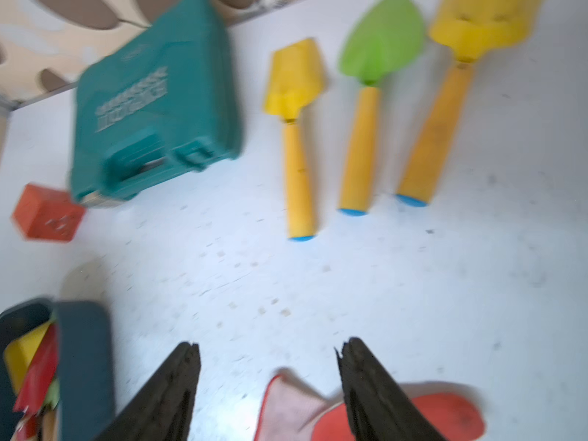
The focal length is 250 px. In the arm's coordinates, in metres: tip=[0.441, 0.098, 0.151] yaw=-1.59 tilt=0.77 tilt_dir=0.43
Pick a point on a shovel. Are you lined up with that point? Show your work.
Shovel: pixel (296, 83)
Spot straight below the gripper: (327, 310)
Error right in the image ≈ -0.014 m
Error up in the image ≈ 0.199 m
Image right, in the arm's axes = (cos(yaw), sin(yaw)) = (cos(-1.59), sin(-1.59)) = (-0.019, -1.000)
Image up, in the arm's axes = (-sin(yaw), cos(yaw)) = (1.000, -0.019)
Move = error right * image right + error up * image up = -0.014 * (-0.019, -1.000) + 0.199 * (1.000, -0.019) = (0.199, 0.010) m
Goal = tip + move = (0.441, 0.098) + (0.199, 0.010) = (0.640, 0.108) m
Length of the move = sqrt(0.199^2 + 0.010^2) = 0.199 m
Lined up (within 0.02 m)? 0.199 >= 0.02, so no
